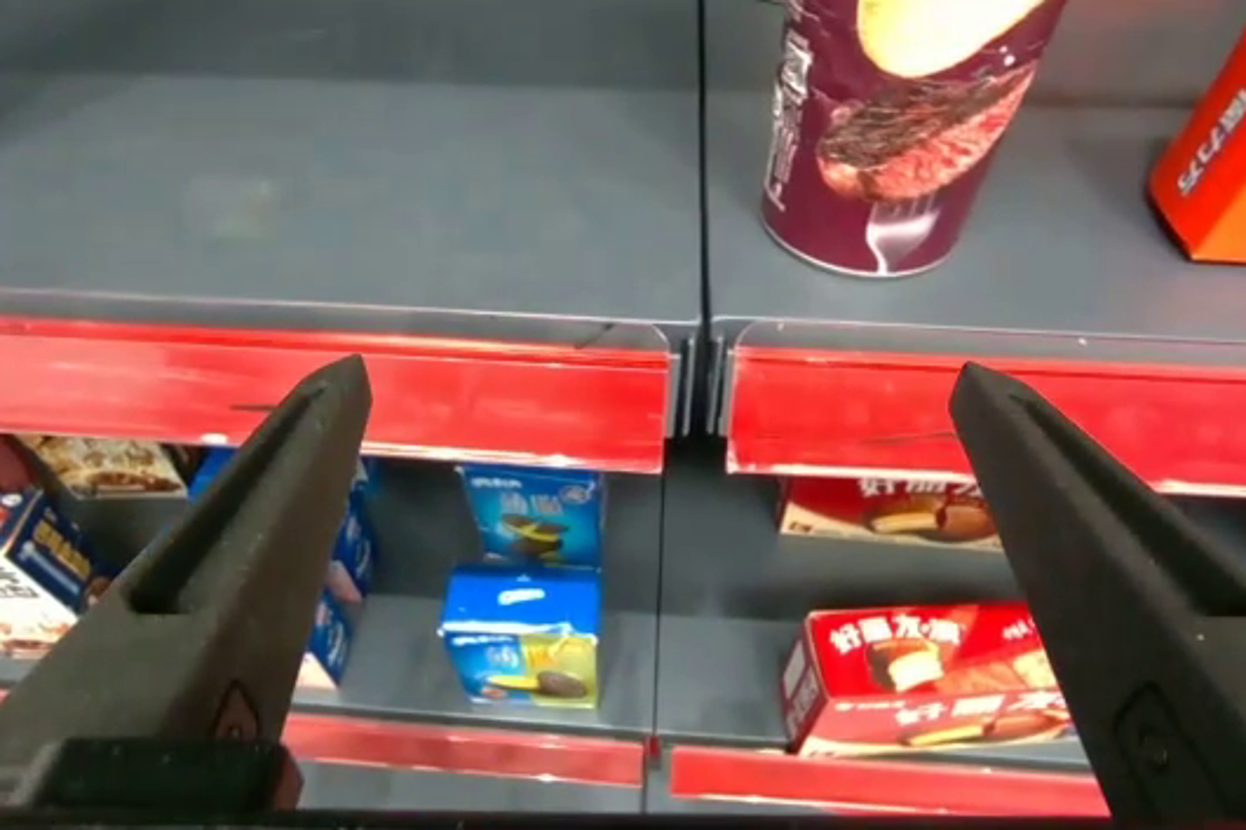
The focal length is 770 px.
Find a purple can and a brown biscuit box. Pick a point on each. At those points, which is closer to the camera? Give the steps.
Purple can: pixel (909, 57), depth: about 19.1 cm
Brown biscuit box: pixel (857, 509), depth: about 54.8 cm
Comparison: 19.1 < 54.8
Closer to the camera: purple can
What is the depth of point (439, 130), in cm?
29.8
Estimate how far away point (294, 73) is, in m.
0.325
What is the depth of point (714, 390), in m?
0.237
